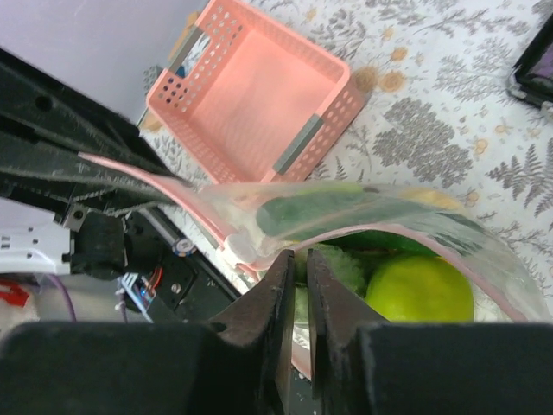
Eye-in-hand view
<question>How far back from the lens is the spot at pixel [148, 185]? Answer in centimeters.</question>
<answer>Maybe 19.3cm.</answer>
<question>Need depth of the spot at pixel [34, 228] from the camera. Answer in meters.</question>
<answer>0.493m, roughly.</answer>
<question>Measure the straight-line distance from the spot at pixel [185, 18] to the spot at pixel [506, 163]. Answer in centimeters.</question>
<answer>66.4cm or so.</answer>
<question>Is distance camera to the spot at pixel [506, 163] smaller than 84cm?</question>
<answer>yes</answer>
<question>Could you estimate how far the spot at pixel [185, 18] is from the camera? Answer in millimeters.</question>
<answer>Maybe 764mm.</answer>
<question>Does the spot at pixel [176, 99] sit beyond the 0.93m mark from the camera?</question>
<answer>no</answer>
